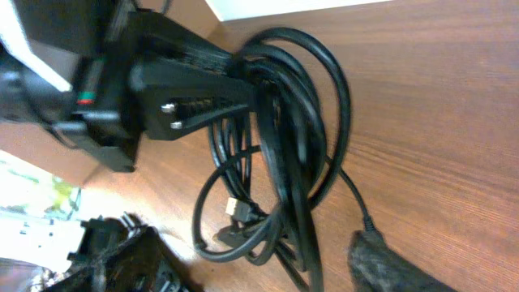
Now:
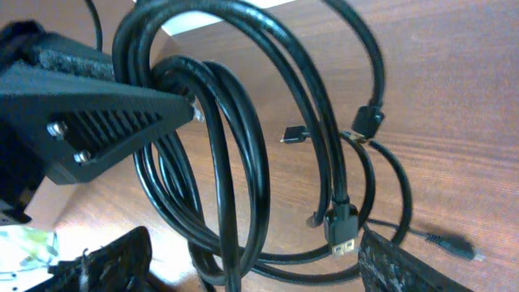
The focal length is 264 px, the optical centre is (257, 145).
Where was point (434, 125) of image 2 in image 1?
[490, 159]
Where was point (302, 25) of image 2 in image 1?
[360, 31]
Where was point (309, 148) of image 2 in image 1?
hidden
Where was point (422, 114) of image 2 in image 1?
[478, 145]
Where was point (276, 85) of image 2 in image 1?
[322, 88]
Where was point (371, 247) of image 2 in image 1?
on the gripper
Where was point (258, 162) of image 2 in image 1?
moved
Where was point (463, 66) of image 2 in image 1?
out of view
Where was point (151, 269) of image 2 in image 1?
[168, 243]
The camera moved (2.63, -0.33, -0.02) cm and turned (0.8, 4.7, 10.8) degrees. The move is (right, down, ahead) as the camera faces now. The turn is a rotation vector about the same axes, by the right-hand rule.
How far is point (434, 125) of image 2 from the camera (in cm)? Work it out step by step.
Same point in image 1: (490, 159)
Lens distortion: small
Without the rotation = (490, 159) rotated by (-0.8, -4.7, -10.8) degrees = (453, 123)
Shift in x = 453 − 434 = 19 px
Pixels from centre = 453 − 257 = 196 px
Depth = (focal length × move right − pixels from centre × move ahead) ÷ shift = (264 × 2.63 − 196 × (-0.02)) ÷ 19 = (694.32 − (-3.92)) ÷ 19 = 698.24 ÷ 19 = 36.7 cm
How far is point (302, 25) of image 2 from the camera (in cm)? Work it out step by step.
Same point in image 1: (360, 31)
Lens distortion: small
Without the rotation = (360, 31) rotated by (-0.8, -4.7, -10.8) degrees = (313, 23)
Shift in x = 313 − 302 = 11 px
Pixels from centre = 313 − 257 = 56 px
Depth = (focal length × move right − pixels from centre × move ahead) ÷ shift = (264 × 2.63 − 56 × (-0.02)) ÷ 11 = (694.32 − (-1.12)) ÷ 11 = 695.44 ÷ 11 = 63.2 cm
